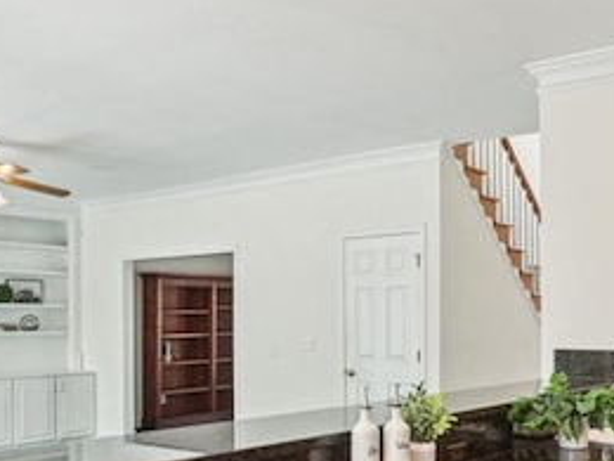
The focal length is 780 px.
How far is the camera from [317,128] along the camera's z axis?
545 centimetres

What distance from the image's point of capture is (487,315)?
6157mm

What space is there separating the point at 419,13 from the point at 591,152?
1.13 metres

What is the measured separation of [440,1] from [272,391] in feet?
14.6

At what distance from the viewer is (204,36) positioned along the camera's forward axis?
146 inches

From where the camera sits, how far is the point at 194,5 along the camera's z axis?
3355 millimetres

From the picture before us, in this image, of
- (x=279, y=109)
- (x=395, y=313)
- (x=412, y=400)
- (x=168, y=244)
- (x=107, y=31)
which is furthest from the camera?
(x=168, y=244)

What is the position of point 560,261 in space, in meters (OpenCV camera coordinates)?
(1.27, 0.15, 3.80)

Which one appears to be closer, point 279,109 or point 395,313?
point 279,109

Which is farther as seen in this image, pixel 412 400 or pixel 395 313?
pixel 395 313

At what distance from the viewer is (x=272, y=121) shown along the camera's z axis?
5.26 metres

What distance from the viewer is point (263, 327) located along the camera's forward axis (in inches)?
277

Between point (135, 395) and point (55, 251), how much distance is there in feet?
6.06

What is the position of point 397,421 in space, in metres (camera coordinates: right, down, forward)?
(0.26, 0.53, 2.13)

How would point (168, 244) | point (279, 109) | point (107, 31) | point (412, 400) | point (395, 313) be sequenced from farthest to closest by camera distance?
point (168, 244) → point (395, 313) → point (279, 109) → point (107, 31) → point (412, 400)

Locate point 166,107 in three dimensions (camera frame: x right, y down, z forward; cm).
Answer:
(-82, -72, 496)

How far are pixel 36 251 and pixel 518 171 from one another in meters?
5.32

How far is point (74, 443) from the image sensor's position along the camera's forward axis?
2017mm

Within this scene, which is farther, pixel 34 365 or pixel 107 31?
pixel 34 365

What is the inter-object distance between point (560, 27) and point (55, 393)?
690cm

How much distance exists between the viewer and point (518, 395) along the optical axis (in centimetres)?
305

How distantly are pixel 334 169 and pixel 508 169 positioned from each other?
5.13 feet

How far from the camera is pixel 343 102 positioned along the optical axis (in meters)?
4.78
